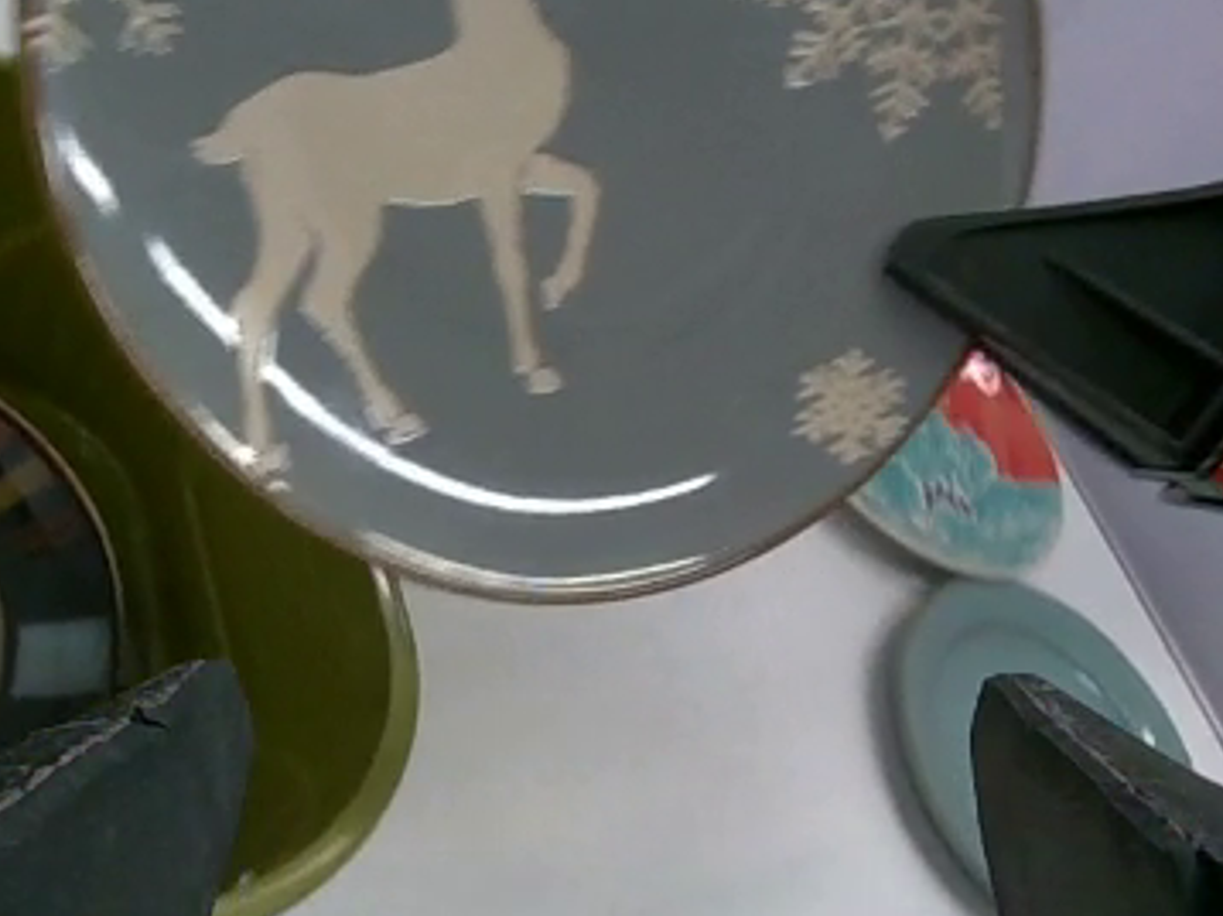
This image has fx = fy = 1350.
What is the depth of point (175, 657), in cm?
45.9
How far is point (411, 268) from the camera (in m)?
0.280
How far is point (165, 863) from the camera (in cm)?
12.8
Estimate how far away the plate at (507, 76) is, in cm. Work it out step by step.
Physical size: about 21.0 cm
Opposite edges: (42, 157), (1033, 157)
Apparent size = 1033 - 42 = 991 px
Distance = focal length * physical size / apparent size = 1350 * 21.0 / 991 = 28.6 cm
